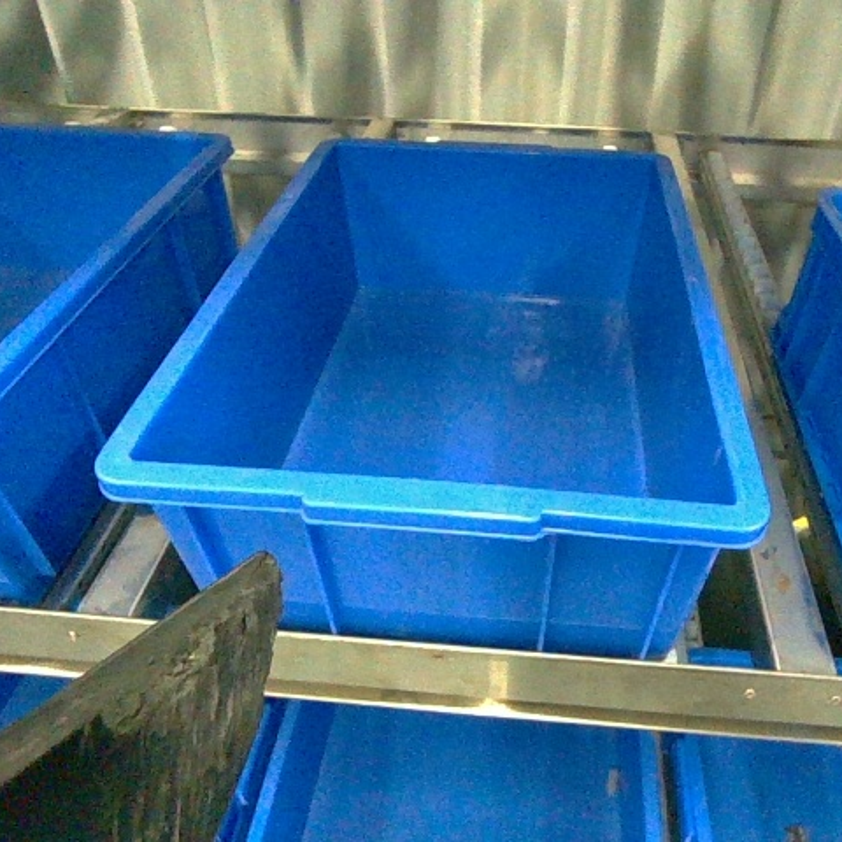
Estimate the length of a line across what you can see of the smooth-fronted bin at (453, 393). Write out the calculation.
Real span: about 33.9 cm
Edges: (161, 373), (742, 412)
Span in pixels = sqrt((742 - 161)^2 + (412 - 373)^2) = 582 px
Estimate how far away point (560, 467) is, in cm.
60.1
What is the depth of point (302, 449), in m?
0.609
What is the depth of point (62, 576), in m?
0.472
